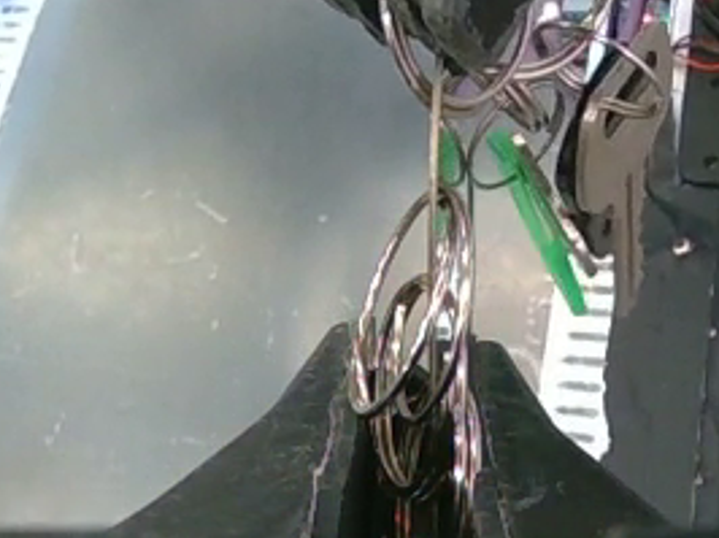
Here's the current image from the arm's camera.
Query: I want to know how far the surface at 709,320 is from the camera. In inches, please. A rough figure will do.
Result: 17 inches.
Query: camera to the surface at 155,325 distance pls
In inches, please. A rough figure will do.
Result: 21 inches.
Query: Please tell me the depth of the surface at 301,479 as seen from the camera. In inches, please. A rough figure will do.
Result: 4 inches.
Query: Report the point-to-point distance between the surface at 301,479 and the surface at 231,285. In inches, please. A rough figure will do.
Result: 17 inches.
